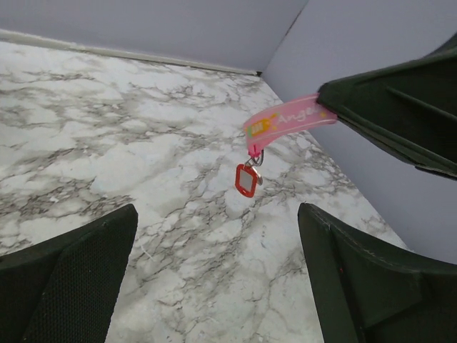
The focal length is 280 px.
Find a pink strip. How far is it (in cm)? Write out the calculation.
Location: (302, 113)
Edge pixels: (246, 139), (321, 106)
Size in the image = √((321 − 246)² + (139 − 106)²) = 82 px
Actual size ≈ 4.8 cm
Distance from the camera = focal length × actual size ÷ size in the image = 280 × 4.8 ÷ 82 = 16.4 cm
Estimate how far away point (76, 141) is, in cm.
38.2
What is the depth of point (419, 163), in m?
0.17
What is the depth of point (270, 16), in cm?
75.0
